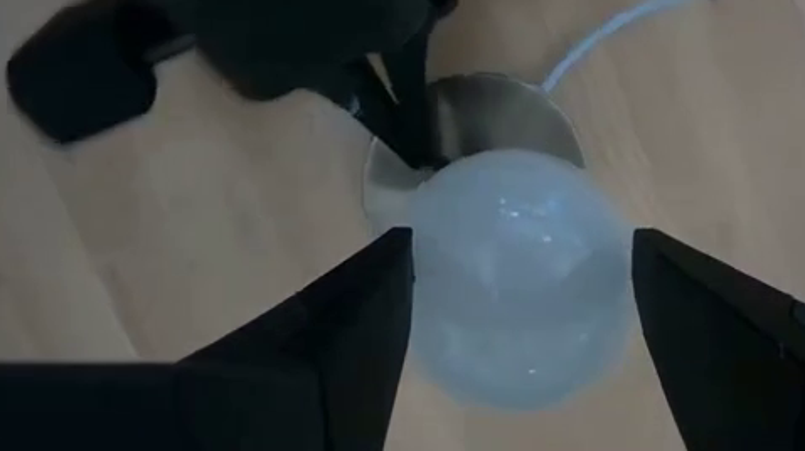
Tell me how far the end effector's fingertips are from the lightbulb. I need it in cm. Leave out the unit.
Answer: 0.7
